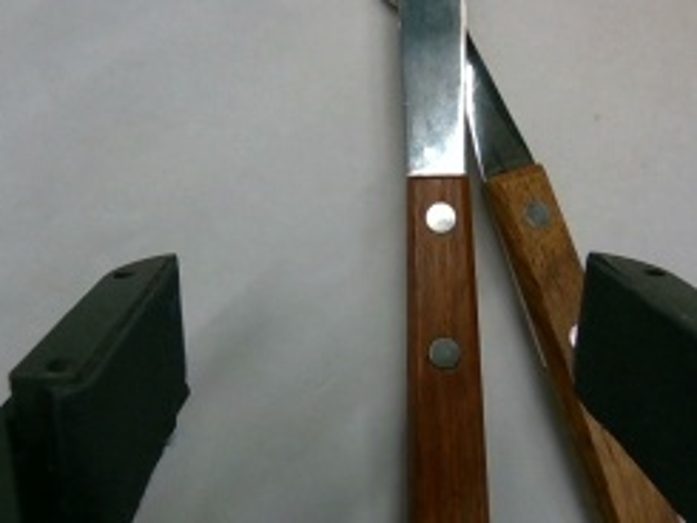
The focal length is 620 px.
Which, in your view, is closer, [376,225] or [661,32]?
[376,225]

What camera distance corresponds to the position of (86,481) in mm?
66

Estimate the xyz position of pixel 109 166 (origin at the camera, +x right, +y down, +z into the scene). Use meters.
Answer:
(-0.051, -0.020, 0.130)

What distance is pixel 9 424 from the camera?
0.066 metres

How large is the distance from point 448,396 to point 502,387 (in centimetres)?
1.9

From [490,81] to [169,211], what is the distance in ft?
0.258

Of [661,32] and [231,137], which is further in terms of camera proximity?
[661,32]

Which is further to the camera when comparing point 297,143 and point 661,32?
point 661,32

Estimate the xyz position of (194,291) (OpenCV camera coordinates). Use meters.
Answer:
(-0.032, 0.006, 0.128)

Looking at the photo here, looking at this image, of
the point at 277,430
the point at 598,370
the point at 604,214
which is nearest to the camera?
the point at 598,370

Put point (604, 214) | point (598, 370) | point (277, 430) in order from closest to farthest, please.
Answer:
point (598, 370)
point (277, 430)
point (604, 214)

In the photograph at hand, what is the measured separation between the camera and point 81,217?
4.99 inches

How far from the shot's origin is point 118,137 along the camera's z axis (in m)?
0.131

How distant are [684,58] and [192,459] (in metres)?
0.152

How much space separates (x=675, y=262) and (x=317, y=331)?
87 mm

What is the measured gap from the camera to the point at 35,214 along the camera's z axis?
12.5 cm

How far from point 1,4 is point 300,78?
0.067m

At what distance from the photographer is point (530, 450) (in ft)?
0.441

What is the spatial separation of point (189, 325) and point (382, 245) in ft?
0.147

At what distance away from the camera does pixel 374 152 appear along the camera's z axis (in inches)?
5.51

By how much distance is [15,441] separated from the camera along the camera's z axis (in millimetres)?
65

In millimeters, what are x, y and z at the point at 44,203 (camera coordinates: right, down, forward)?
(-63, -12, 126)

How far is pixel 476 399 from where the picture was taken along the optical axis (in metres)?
0.123
